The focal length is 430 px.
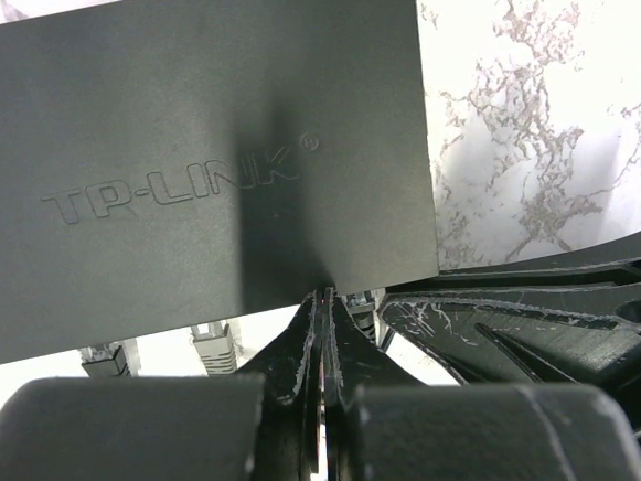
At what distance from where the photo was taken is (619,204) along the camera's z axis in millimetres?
172

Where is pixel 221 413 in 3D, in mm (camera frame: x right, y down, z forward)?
(-7, 13, 32)

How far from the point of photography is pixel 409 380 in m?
0.08

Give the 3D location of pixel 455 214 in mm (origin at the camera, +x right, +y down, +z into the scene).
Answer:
(53, -10, 168)

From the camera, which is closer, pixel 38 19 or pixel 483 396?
pixel 483 396

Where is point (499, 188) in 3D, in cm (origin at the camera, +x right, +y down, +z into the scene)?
(6.9, -2.0, 16.5)

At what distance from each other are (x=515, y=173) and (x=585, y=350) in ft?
0.23

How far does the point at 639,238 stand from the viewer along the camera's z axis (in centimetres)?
13.3

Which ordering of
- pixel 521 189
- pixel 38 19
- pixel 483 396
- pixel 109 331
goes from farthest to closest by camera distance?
pixel 521 189 > pixel 109 331 > pixel 38 19 > pixel 483 396

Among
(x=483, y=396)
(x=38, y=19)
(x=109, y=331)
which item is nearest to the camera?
(x=483, y=396)

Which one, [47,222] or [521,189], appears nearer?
[47,222]

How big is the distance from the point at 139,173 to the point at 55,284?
0.155ft

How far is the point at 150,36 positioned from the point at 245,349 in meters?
0.12

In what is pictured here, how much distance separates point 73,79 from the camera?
4.57 inches

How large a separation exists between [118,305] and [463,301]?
0.11 metres

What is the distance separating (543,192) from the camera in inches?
6.59

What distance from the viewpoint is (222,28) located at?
11.5 centimetres

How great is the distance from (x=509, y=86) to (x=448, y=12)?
0.03m

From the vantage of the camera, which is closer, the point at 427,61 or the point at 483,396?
the point at 483,396

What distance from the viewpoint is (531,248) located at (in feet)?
0.58

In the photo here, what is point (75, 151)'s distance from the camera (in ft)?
0.40

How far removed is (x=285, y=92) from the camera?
0.401 ft

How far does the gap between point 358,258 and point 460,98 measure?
68 millimetres
